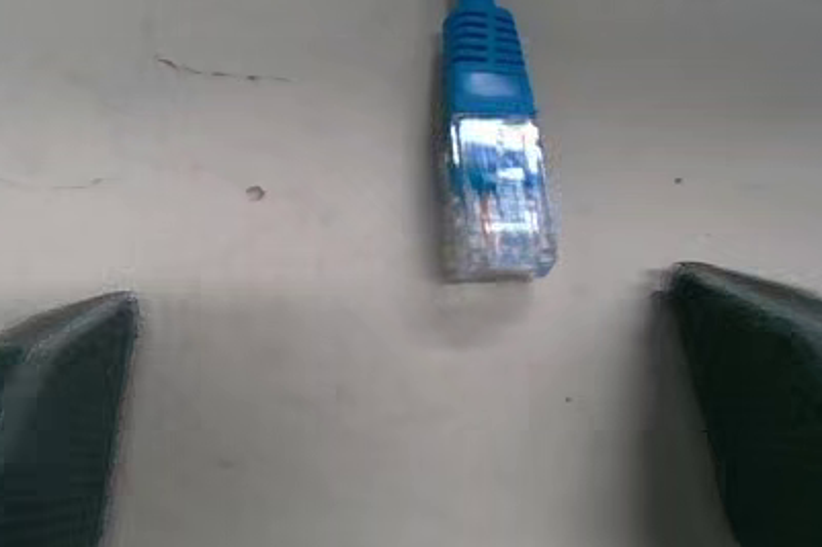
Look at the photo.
**I'm curious how wide the plug is. Report lengths in mm.**
13 mm.

**From this vantage point, how far off is the plug (mm)?**
103 mm.

